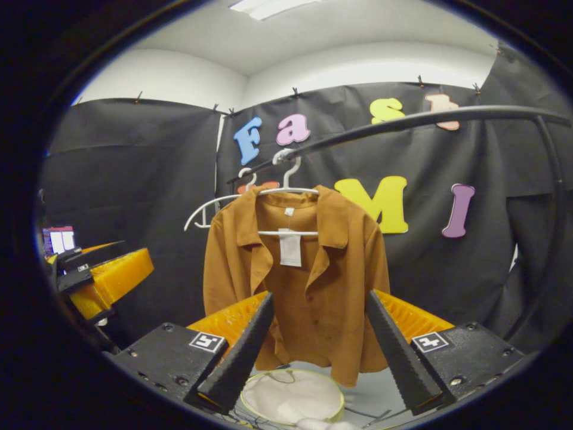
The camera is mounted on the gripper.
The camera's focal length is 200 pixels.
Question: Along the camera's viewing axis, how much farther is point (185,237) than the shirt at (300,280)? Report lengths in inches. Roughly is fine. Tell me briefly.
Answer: I'd say 26 inches.

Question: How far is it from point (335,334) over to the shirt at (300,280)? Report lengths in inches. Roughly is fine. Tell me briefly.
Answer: Somewhere around 7 inches.

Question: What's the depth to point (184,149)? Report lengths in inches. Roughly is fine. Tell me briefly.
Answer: About 42 inches.

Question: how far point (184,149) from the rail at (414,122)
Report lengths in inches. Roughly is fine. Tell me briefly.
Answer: Somewhere around 50 inches.

